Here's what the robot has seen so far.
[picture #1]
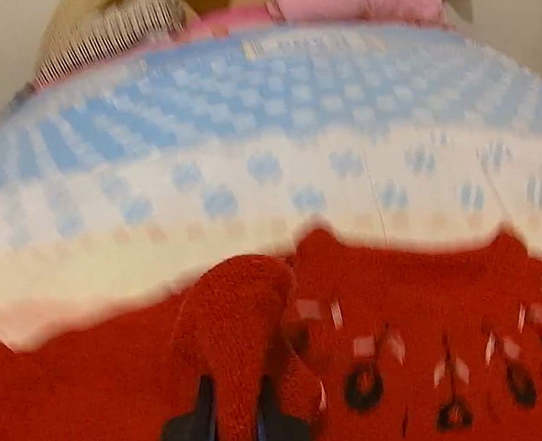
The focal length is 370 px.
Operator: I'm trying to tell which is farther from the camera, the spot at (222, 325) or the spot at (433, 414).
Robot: the spot at (433, 414)
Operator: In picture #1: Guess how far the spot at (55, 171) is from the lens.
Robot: approx. 43.0 centimeters
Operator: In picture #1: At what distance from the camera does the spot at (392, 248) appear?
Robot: approx. 23.7 centimeters
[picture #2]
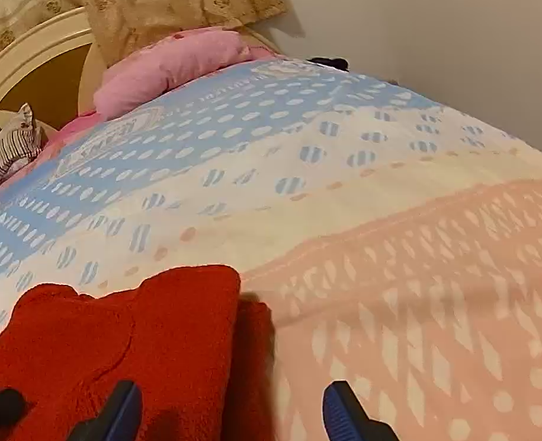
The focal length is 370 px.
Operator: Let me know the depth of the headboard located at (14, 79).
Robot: approx. 129.9 centimeters
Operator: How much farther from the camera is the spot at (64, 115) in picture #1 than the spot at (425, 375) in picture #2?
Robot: 53.0 centimeters
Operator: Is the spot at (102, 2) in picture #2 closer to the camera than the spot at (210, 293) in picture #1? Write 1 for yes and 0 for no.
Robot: 0
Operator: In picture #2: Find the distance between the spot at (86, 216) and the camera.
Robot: approx. 46.1 centimeters
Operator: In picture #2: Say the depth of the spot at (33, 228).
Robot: approx. 51.8 centimeters
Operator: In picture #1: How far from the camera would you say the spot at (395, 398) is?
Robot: approx. 15.4 centimeters
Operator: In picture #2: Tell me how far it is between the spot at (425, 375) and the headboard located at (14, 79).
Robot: approx. 185.2 centimeters
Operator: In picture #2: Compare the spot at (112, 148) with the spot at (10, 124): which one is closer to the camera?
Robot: the spot at (112, 148)
